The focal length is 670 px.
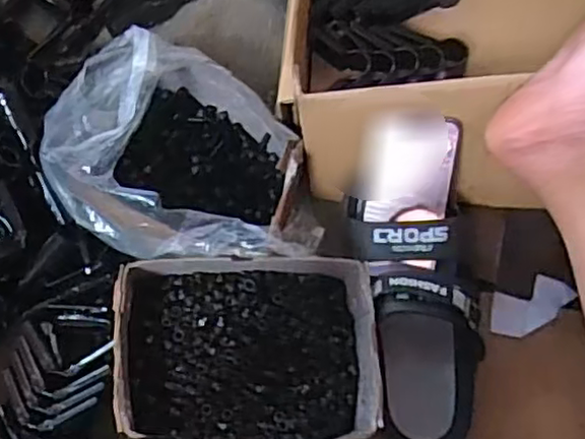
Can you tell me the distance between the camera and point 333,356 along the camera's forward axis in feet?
1.960

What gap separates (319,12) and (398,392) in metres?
0.372

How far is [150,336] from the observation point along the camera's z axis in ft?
1.905

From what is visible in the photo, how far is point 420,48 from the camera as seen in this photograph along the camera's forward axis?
25.43 inches

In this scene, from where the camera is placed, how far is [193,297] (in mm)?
587

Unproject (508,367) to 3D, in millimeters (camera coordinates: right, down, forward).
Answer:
(198, 139, 681)

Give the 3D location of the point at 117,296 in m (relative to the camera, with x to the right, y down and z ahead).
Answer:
(-0.144, 0.063, 0.539)

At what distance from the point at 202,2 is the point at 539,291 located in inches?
18.18

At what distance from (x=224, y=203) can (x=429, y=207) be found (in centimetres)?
18.7

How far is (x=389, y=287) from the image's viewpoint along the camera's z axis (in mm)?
569

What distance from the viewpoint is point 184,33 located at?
0.742 m

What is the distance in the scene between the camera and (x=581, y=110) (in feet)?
1.686

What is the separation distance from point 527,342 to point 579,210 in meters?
0.204

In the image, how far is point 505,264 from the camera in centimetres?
66.8

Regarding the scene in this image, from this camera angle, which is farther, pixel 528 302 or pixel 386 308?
pixel 528 302

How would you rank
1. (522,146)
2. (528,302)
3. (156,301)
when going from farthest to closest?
(528,302), (156,301), (522,146)

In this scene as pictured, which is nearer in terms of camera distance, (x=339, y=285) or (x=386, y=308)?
(x=386, y=308)

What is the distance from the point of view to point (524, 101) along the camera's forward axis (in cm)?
53.5

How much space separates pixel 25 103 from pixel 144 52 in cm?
11.7

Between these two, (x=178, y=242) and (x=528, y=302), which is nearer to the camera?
(x=178, y=242)

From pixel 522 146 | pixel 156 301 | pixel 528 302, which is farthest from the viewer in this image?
pixel 528 302

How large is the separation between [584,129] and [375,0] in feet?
0.854

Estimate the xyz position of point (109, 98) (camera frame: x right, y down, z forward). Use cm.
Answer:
(-16.3, -10.8, 58.0)
